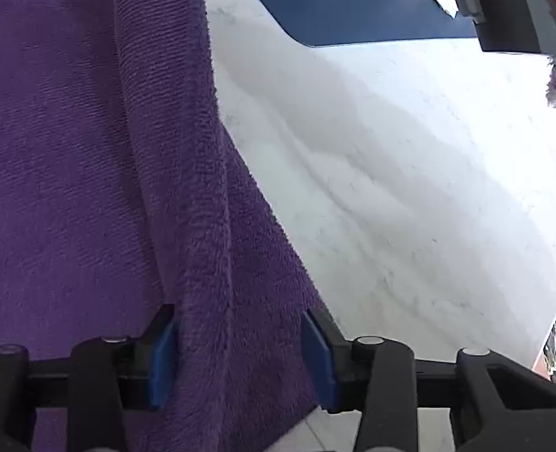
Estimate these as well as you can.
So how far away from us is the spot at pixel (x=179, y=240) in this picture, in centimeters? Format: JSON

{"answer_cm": 17}

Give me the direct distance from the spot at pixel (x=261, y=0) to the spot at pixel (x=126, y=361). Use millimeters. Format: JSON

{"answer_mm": 295}

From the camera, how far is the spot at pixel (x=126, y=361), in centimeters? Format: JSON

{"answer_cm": 10}

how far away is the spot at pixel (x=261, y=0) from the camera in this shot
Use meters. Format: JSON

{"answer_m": 0.32}

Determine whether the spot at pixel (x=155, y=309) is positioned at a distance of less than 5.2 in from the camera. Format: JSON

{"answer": false}

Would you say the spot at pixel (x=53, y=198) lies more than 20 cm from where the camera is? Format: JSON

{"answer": false}

